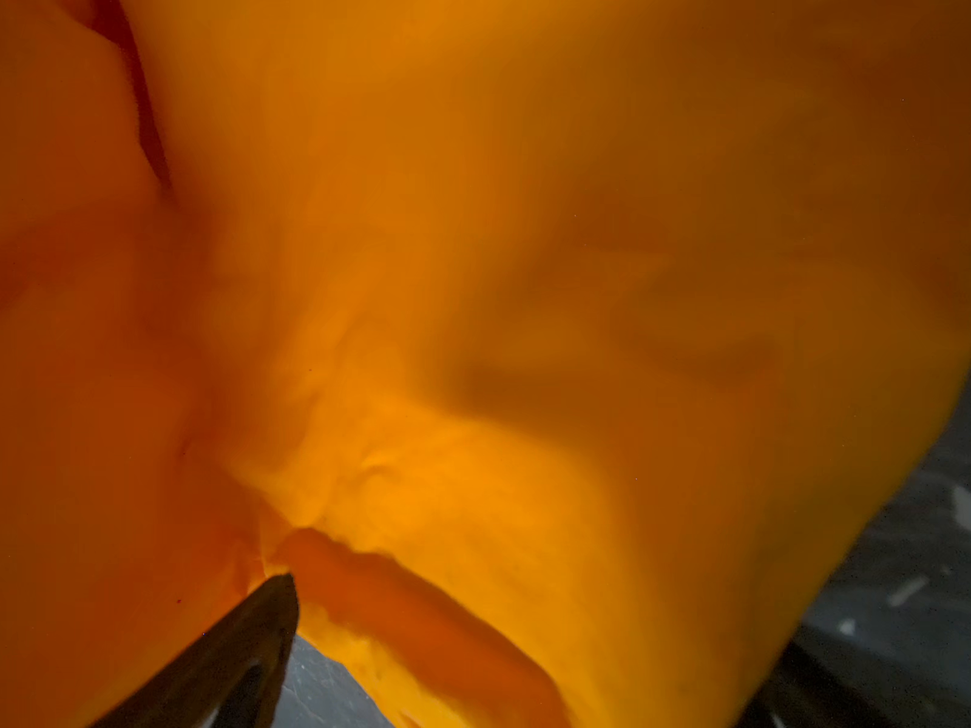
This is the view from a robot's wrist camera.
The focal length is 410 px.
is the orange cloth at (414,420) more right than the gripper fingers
Nope.
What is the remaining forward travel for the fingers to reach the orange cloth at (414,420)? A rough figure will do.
0.04 metres.
